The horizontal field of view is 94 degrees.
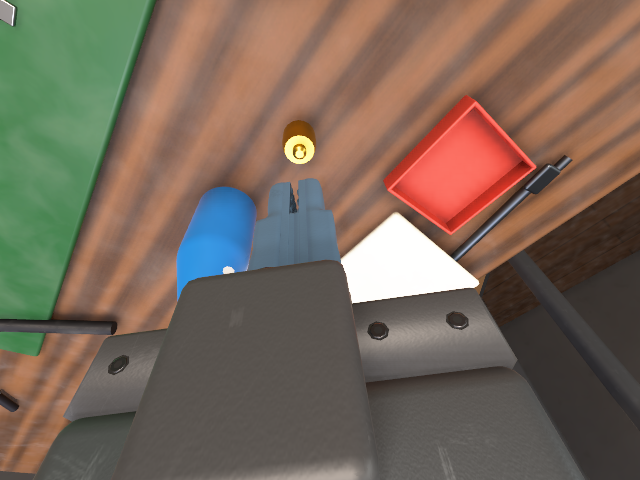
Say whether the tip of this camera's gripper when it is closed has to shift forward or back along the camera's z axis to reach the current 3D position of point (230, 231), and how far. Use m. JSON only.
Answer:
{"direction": "forward", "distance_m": 0.066}

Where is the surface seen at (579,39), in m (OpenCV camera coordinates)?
(0.181, -0.140, 0.210)

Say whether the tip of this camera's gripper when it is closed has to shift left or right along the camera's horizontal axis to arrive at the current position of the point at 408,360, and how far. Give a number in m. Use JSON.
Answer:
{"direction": "right", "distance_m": 0.029}

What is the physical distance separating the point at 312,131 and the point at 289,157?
0.090ft

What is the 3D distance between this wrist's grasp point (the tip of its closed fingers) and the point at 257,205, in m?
0.13

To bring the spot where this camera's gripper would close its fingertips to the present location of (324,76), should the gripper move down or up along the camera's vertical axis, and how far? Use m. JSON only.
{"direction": "up", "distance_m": 0.098}

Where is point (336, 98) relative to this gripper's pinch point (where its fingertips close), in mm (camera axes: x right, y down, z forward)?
(23, -87, 68)

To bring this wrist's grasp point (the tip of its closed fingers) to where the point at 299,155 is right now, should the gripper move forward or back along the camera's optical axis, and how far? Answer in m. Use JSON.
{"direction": "forward", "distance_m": 0.060}

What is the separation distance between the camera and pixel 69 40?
0.19 meters

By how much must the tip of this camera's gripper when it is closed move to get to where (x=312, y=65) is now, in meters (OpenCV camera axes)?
(0.006, -0.103, 0.053)

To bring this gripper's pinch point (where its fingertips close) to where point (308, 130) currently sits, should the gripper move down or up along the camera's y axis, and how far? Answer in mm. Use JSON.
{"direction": "up", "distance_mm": 62}

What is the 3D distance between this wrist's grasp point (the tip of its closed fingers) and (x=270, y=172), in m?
0.12

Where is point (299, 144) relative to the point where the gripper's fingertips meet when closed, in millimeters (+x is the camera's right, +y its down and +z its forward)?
(-4, -50, 61)

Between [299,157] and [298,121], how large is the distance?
0.03 meters

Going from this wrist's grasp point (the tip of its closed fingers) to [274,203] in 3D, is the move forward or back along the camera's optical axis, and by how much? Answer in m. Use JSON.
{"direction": "back", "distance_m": 0.024}

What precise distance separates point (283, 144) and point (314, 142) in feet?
0.07

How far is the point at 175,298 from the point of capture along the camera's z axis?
0.36 meters

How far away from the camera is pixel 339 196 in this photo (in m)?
0.28

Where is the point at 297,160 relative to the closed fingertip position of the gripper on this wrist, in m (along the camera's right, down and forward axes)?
(-0.006, -0.041, 0.070)

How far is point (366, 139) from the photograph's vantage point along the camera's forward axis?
0.25m
